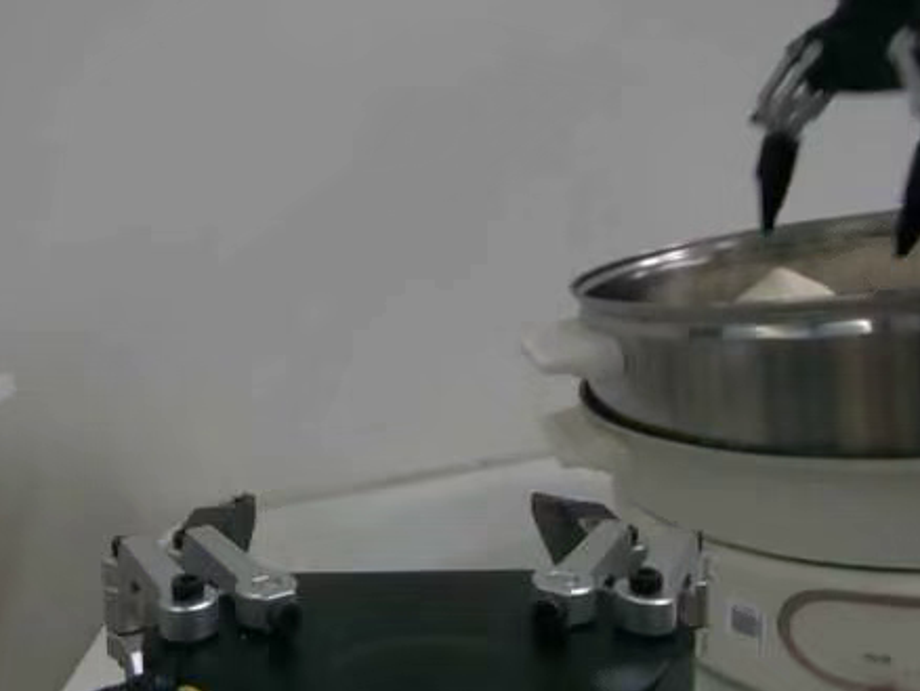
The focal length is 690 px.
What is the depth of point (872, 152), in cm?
67.9
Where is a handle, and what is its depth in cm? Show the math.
Position in the image: (570, 349)
Edge pixels: (524, 349), (620, 349)
Apparent size = 620 - 524 = 96 px
Actual size ≈ 5.7 cm
Depth = focal length × actual size / apparent size = 690 × 5.7 / 96 = 41.0 cm
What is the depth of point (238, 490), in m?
0.765
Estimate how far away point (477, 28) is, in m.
0.672
